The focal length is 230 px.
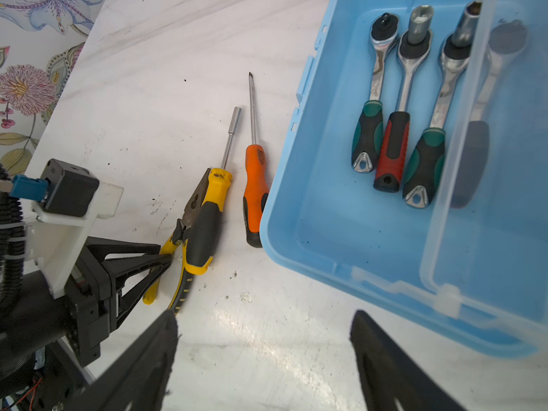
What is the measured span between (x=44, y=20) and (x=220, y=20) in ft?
1.304

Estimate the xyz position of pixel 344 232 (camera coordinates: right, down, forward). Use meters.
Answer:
(0.064, 0.023, 0.217)

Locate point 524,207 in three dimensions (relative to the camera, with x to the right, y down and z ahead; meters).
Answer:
(0.184, 0.001, 0.181)

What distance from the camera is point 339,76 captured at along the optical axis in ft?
0.789

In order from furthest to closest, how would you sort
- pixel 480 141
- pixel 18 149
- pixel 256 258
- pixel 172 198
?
pixel 18 149, pixel 172 198, pixel 256 258, pixel 480 141

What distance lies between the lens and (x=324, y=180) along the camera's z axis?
9.09 inches

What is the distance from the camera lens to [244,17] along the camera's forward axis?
1.003 feet

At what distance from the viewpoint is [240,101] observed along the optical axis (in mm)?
284

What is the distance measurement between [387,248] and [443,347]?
7.4 cm

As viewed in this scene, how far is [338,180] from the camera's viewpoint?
22.6 cm

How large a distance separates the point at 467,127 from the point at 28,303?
36.2 cm

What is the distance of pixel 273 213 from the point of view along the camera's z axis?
17.2cm

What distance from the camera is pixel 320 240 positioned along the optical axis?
0.730 feet

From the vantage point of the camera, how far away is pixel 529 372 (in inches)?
6.64

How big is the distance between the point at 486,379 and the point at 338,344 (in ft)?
0.323

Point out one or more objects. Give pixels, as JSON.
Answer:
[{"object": "open blue tool box", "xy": [297, 256]}]

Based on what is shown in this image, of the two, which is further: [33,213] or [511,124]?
[511,124]

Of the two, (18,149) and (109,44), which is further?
(18,149)
